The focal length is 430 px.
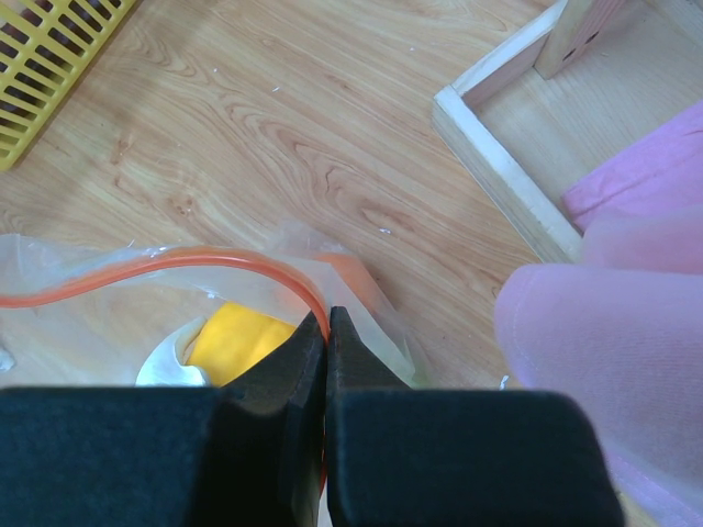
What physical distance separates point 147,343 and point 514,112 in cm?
36.9

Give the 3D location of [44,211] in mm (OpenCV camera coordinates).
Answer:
(-292, -47, 406)

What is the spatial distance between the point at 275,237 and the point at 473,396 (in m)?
0.346

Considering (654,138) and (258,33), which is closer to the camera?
(654,138)

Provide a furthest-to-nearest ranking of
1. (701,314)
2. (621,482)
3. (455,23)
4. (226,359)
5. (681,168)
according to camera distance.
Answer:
1. (455,23)
2. (681,168)
3. (226,359)
4. (621,482)
5. (701,314)

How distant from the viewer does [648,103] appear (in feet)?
1.090

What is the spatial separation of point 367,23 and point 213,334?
30.1cm

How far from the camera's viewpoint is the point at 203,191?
0.384 metres

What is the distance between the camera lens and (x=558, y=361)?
0.128 metres

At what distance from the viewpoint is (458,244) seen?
347 millimetres

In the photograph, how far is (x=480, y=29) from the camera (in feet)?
1.195

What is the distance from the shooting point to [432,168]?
0.357 m

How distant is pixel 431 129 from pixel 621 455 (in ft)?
0.967

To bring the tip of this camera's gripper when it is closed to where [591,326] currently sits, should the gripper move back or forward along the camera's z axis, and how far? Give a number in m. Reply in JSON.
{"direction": "back", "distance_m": 0.035}

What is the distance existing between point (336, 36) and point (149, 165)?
0.682ft

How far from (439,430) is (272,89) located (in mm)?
399

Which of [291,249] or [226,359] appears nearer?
[226,359]

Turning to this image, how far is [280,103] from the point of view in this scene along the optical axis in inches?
15.08

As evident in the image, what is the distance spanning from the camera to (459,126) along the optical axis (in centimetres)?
30.5

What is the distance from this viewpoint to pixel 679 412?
86 mm

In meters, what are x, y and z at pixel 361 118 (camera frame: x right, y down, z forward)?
(0.012, -0.124, 0.371)

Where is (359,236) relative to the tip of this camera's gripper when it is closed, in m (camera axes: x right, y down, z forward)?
(0.016, -0.040, 0.210)

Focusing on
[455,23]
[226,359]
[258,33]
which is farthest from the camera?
[258,33]

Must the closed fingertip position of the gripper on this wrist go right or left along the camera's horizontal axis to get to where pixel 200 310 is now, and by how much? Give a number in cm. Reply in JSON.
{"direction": "left", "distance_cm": 12.2}

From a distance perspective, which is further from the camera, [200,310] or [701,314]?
[200,310]

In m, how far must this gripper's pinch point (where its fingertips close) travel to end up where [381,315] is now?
0.199

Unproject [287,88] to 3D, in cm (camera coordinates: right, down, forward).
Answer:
(-5.5, -15.5, 38.4)
